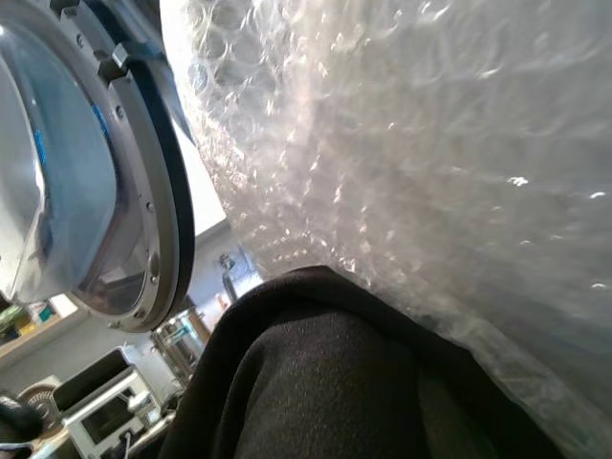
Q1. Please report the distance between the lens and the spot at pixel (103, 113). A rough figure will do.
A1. About 34 centimetres.

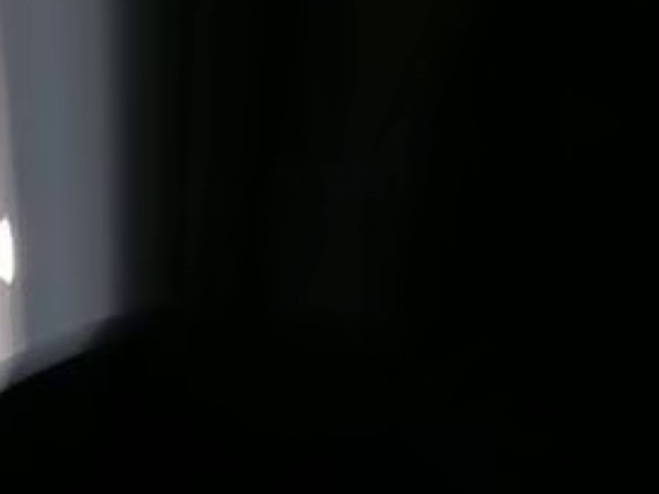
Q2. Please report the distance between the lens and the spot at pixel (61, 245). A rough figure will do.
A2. About 16 centimetres.

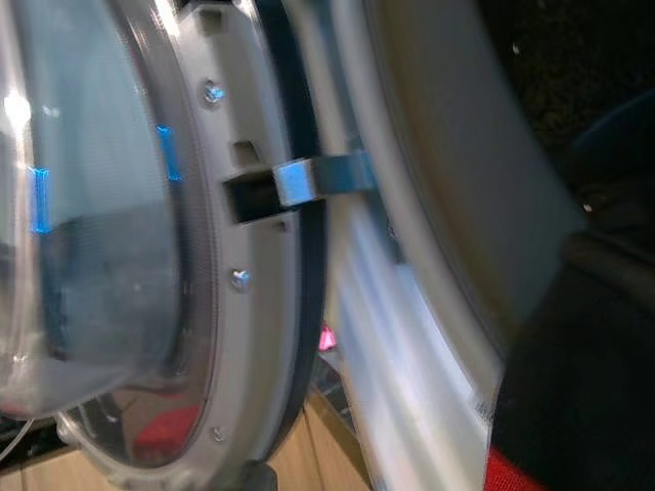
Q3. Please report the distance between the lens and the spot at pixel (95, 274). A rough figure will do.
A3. About 15 centimetres.

